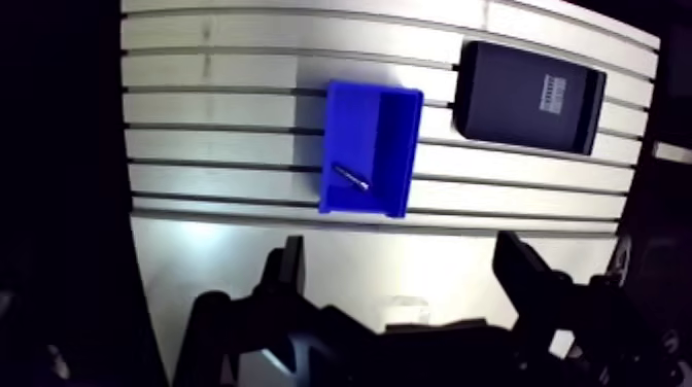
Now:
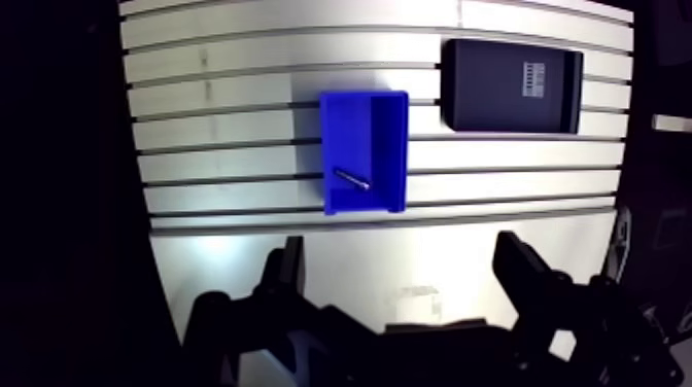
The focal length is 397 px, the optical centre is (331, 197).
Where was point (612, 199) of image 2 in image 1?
[614, 225]
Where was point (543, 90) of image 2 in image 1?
[561, 106]
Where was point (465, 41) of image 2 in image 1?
[488, 45]
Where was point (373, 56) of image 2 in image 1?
[389, 48]
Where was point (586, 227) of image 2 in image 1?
[585, 252]
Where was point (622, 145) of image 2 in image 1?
[631, 172]
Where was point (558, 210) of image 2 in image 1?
[560, 232]
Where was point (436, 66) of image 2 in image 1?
[453, 67]
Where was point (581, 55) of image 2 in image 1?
[604, 75]
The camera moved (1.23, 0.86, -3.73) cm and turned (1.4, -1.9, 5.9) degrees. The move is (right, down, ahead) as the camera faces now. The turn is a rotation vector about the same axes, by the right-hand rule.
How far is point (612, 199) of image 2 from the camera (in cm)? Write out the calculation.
In image 1: (614, 225)
Lens distortion: too large to triangulate
Depth by eye ≈ 58.0 cm
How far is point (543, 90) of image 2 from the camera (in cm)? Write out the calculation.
In image 1: (561, 106)
Lens distortion: too large to triangulate
Depth by eye ≈ 50.4 cm
